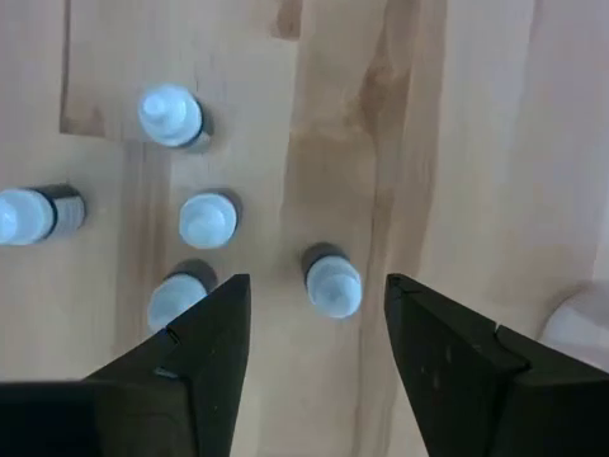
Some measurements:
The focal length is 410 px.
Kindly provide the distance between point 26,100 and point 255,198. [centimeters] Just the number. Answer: 9
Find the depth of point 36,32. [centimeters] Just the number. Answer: 15
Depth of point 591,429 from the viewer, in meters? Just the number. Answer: 0.05
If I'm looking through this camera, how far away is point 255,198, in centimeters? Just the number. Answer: 16
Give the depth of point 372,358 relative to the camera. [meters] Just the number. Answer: 0.17
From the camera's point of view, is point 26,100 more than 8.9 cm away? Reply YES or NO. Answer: YES
